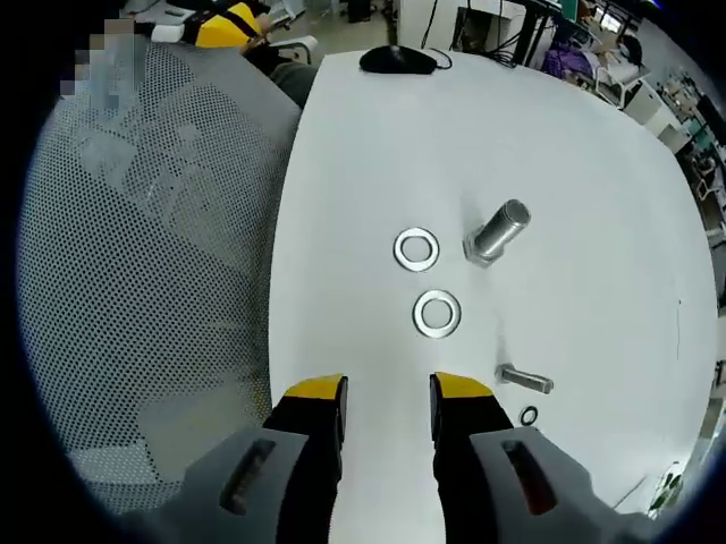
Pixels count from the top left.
Could you work out the distance between the white counter located at <363, 147> and the large threaded stud located at <497, 231>, in centimeters? Approximately 15.3 centimetres.
What's the camera's distance to the smaller bolt located at <524, 380>, in centimeters? Approximately 12.2 centimetres.
How far is the spot at pixel <555, 133> away from the smaller bolt located at <524, 380>, in centimeters? Approximately 31.1 centimetres.
Estimate the camera's range to the spot at pixel <321, 381>. In centimeters, please. Approximately 9.2 centimetres.
Give me the depth of the white counter located at <363, 147>. In centimeters, please. Approximately 21.5 centimetres.
please estimate depth for the spot at pixel <235, 222>
In centimeters, please. Approximately 19.6 centimetres.
What's the camera's distance to the large threaded stud located at <497, 231>, in centimeters? Approximately 13.8 centimetres.
Measure the straight-line distance from the spot at pixel <542, 336> to the spot at pixel <321, 381>. In centimeters, please. Approximately 17.3 centimetres.
